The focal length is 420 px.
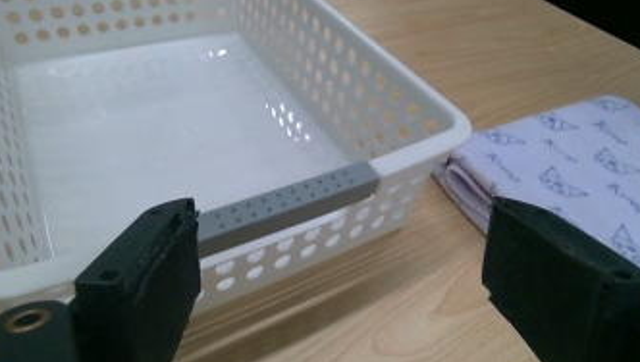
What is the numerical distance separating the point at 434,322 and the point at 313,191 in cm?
11.2

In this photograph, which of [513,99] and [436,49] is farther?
[436,49]

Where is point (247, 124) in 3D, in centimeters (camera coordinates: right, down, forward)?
(-5.4, -4.2, 31.1)

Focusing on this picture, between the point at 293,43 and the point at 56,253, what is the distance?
8.44 inches

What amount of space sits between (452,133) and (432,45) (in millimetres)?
281

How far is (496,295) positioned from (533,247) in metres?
0.017

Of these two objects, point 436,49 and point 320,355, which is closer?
point 320,355

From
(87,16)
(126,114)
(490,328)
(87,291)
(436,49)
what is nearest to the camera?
(87,291)

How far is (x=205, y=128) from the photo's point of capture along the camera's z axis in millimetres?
301

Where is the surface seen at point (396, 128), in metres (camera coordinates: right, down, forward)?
(0.043, -0.030, 0.246)

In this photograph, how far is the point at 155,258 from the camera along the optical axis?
0.242ft

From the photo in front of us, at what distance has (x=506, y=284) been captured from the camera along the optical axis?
9.2 centimetres

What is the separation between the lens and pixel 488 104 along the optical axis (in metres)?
0.377

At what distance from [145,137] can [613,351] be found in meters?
0.282

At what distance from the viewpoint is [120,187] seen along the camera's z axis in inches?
9.91

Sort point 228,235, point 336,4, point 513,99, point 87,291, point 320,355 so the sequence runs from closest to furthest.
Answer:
point 87,291 → point 228,235 → point 320,355 → point 513,99 → point 336,4

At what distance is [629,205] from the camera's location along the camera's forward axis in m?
0.267

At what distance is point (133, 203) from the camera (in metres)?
0.246

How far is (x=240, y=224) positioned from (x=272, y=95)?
21.5 cm

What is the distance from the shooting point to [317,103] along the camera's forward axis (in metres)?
0.312

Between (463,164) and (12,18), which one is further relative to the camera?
(12,18)

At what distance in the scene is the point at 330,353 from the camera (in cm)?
19.9

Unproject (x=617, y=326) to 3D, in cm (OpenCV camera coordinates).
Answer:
(4.8, 2.3, 6.8)
